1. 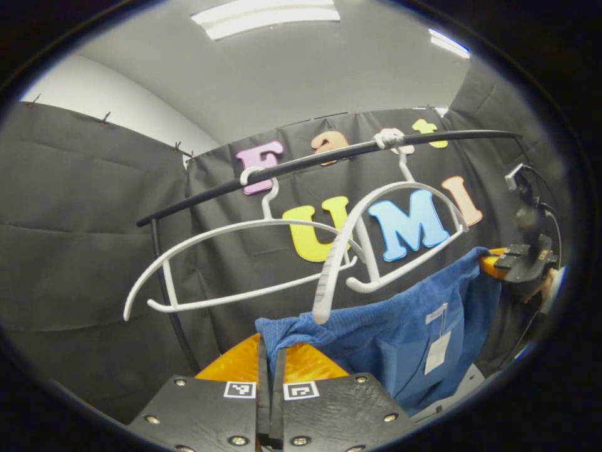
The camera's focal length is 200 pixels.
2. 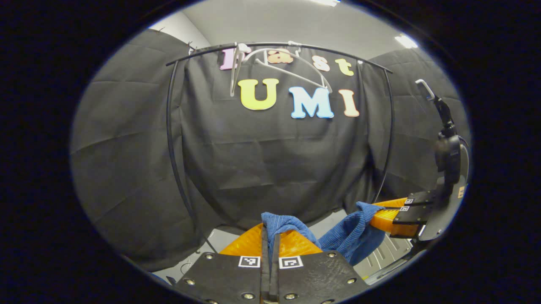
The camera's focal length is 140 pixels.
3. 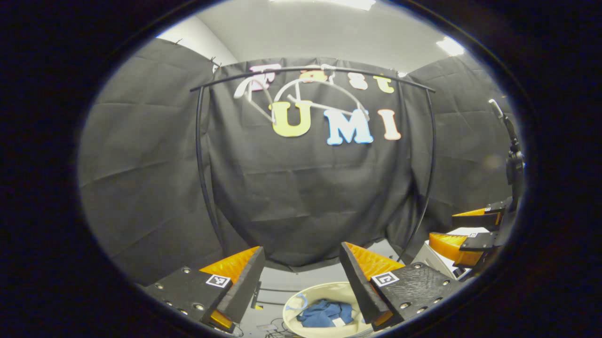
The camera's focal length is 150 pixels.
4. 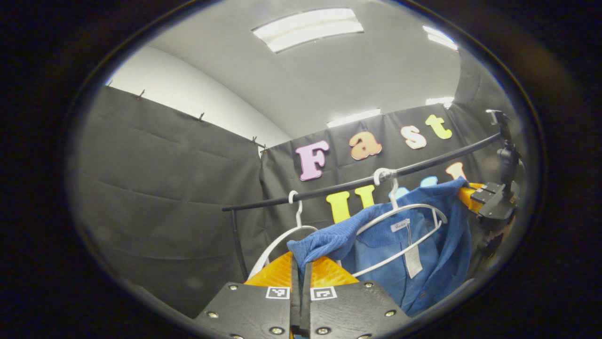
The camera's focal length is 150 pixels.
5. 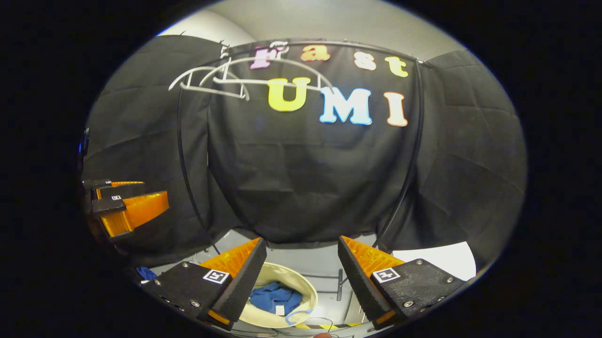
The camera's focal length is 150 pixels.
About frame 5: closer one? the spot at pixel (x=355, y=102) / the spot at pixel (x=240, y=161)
the spot at pixel (x=355, y=102)

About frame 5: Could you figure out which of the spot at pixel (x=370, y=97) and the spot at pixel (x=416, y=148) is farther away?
the spot at pixel (x=370, y=97)

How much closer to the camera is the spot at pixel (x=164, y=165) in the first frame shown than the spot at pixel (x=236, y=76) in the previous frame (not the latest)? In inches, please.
25.7 inches

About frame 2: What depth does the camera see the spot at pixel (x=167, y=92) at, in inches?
around 27.6 inches

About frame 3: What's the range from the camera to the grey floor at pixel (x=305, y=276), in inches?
around 33.9 inches

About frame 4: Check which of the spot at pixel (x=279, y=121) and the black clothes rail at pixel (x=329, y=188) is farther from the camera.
the spot at pixel (x=279, y=121)

